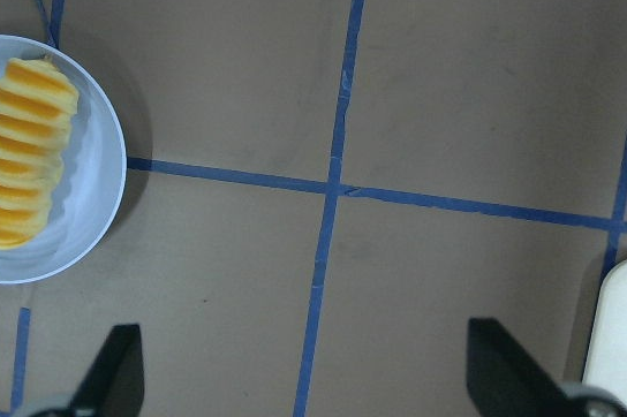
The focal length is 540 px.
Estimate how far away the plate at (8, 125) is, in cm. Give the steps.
True size ≈ 19.9 cm
Endpoints: (8, 36), (8, 282)
Apparent size = 282 - 36 = 246 px
Depth = focal length × true size / apparent size = 540 × 19.9 / 246 = 43.7 cm
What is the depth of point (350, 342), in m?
0.459
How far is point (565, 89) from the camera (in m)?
0.437
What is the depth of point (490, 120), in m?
0.441
